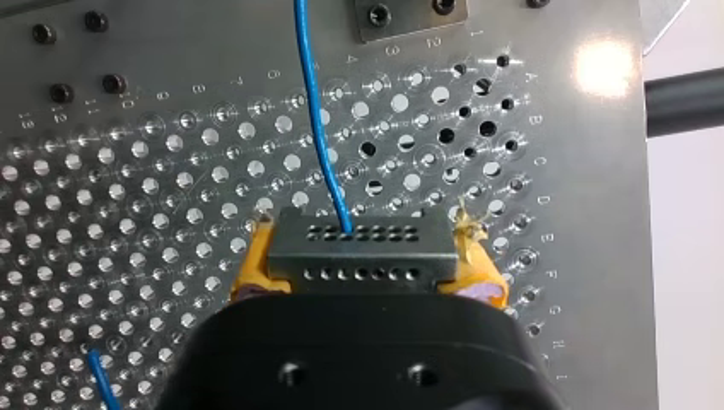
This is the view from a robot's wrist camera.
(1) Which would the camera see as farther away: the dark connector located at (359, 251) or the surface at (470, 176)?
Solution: the surface at (470, 176)
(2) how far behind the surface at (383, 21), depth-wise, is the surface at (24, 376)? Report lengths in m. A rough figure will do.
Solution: about 0.08 m
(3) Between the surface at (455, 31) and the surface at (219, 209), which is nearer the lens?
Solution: the surface at (455, 31)
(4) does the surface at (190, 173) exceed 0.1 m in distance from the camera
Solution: yes
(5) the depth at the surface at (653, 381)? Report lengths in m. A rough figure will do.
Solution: about 0.27 m
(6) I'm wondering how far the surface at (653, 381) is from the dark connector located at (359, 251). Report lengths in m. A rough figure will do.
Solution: about 0.24 m
